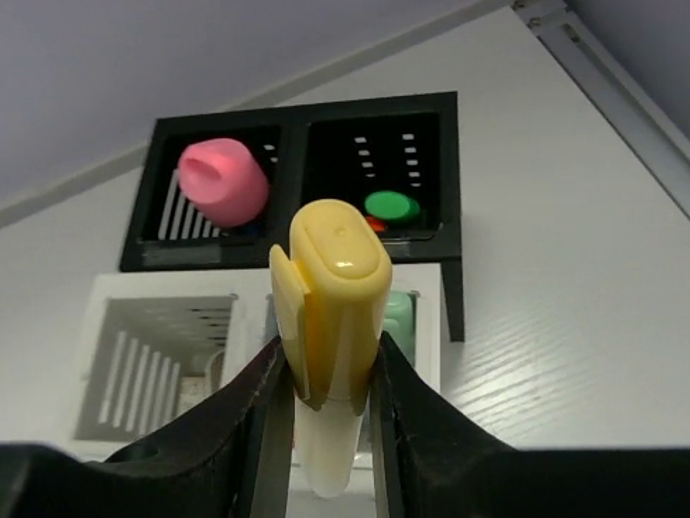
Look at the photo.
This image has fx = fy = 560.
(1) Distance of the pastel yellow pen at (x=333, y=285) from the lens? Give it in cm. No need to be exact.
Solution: 10 cm
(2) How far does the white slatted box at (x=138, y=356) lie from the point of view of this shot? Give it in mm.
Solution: 318 mm
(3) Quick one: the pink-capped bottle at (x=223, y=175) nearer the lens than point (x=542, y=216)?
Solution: Yes
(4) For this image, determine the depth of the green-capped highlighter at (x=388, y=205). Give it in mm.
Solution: 305 mm
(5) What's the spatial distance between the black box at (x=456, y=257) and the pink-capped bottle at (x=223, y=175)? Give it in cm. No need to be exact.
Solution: 13 cm
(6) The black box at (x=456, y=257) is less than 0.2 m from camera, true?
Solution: No
